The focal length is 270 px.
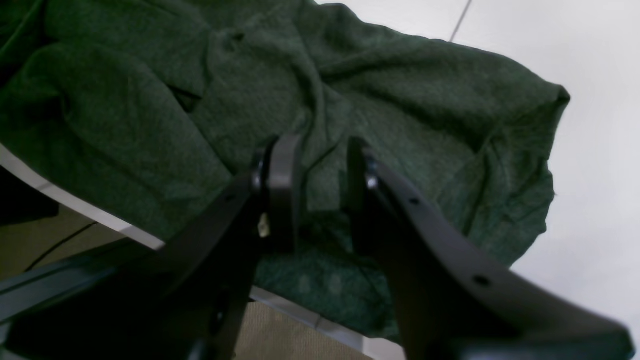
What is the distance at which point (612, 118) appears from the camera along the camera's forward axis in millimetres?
166

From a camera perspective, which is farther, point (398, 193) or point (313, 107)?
point (313, 107)

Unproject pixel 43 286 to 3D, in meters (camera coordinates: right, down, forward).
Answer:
(-0.231, 0.088, 0.224)

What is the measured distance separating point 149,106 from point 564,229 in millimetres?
281

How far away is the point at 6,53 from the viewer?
18.2cm

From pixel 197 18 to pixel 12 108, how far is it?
14.6 cm

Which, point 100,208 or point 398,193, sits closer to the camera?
point 398,193

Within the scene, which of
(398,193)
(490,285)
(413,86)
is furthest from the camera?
(413,86)

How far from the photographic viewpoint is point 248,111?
17.5cm

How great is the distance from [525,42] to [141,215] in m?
0.28

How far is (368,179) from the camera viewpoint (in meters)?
0.09

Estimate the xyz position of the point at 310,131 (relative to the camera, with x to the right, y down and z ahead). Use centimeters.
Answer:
(-0.6, -3.0, 17.0)

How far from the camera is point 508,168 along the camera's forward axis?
15.9 centimetres

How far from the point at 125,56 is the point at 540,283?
31.5cm

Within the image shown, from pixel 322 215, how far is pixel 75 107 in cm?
18.9

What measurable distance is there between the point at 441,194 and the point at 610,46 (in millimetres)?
138

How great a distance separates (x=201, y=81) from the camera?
18.2 centimetres

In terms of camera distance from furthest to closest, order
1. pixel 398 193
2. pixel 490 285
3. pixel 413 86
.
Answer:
pixel 413 86, pixel 398 193, pixel 490 285

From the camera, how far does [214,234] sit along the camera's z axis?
2.66 inches

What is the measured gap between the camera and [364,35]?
0.17m

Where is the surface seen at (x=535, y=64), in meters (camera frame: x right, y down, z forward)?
(0.133, -0.072, 0.168)

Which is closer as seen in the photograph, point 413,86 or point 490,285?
point 490,285

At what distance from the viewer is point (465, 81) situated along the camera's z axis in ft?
0.53
